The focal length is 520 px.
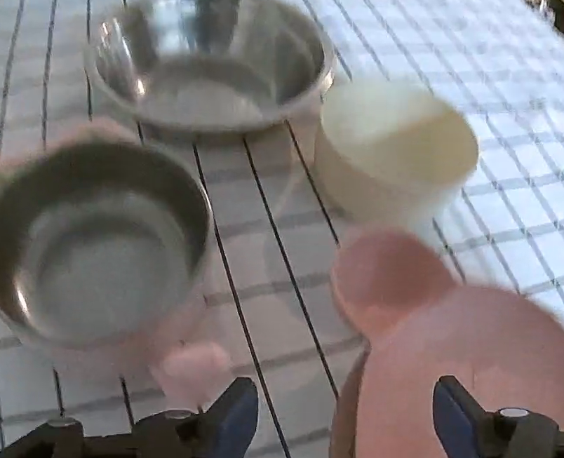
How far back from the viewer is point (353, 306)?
0.258 meters

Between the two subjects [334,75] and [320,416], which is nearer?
[320,416]

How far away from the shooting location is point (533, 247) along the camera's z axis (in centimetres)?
37.1

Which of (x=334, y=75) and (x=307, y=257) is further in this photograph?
(x=334, y=75)

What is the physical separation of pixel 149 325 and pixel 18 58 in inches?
13.67

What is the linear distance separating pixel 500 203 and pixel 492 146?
6.8 centimetres

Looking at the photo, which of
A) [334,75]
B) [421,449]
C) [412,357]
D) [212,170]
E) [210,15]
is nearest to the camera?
[421,449]

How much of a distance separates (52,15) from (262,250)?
357mm

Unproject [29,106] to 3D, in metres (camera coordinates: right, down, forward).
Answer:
(-0.212, -0.103, 0.394)

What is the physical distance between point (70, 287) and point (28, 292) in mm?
26

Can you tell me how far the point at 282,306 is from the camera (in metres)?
0.317

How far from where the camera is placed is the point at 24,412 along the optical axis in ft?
0.836

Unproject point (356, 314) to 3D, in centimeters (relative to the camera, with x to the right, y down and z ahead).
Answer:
(3.7, 4.2, 25.6)

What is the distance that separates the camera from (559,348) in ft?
0.905

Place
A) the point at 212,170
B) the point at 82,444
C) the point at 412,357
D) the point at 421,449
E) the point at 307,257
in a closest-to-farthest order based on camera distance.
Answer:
the point at 82,444 < the point at 421,449 < the point at 412,357 < the point at 307,257 < the point at 212,170

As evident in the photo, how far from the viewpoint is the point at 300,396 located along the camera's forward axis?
283mm

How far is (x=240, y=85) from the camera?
1.427 ft

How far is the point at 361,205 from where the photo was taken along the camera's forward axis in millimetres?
338

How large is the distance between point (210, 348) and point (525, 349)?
0.611 feet

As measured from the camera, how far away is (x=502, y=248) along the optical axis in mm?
366

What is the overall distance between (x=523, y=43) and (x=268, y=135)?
0.380 metres

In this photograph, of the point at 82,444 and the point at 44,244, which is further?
the point at 44,244

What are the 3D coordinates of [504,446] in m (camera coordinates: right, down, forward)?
(0.042, 0.041, 0.087)
